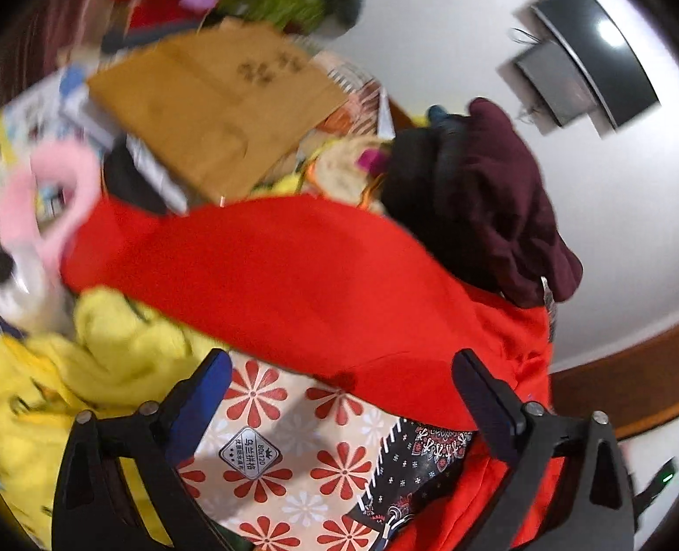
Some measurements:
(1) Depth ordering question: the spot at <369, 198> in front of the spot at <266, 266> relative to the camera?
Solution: no
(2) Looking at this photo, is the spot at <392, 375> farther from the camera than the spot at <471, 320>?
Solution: no
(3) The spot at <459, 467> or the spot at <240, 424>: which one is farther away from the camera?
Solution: the spot at <459, 467>
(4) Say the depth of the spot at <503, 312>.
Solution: about 30.3 centimeters
